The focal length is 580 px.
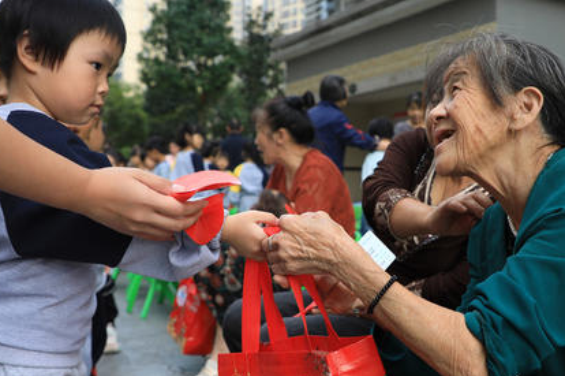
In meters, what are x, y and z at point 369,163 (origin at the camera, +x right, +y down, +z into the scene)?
(0.69, -0.19, 4.53)

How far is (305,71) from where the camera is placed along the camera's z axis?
12688 mm

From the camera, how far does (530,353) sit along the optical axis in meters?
1.01

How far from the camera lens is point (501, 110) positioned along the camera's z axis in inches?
50.2

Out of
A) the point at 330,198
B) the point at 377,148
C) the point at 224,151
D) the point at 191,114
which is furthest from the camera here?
the point at 191,114

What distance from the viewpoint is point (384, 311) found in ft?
3.72

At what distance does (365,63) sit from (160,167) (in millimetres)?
4618

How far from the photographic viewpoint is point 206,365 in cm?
346

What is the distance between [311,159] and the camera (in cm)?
316

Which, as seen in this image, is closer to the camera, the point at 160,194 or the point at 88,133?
the point at 160,194

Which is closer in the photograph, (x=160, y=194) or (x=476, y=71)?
(x=160, y=194)

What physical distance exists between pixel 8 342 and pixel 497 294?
1027mm

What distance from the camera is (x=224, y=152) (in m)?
6.94

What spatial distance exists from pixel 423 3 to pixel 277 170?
21.0 feet

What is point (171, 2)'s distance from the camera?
23.9 meters

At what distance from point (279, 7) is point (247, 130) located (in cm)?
6297

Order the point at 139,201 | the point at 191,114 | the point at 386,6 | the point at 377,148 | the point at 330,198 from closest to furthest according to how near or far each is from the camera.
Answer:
the point at 139,201 < the point at 330,198 < the point at 377,148 < the point at 386,6 < the point at 191,114

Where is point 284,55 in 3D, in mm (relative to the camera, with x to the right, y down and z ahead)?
(67, -2947, 13146)

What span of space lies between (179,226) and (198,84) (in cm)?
2291

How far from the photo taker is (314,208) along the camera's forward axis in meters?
2.91

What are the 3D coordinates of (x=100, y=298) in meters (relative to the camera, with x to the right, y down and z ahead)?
(-0.85, 0.52, 2.80)

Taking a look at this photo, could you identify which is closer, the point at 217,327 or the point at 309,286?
the point at 309,286

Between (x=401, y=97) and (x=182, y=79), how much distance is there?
14.2 m
